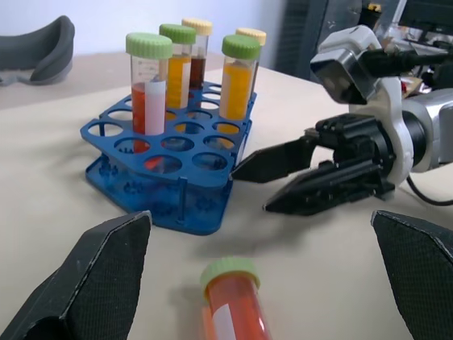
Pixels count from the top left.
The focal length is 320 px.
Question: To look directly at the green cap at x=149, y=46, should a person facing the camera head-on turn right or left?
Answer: right

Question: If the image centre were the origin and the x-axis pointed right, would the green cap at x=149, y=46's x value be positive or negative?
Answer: negative

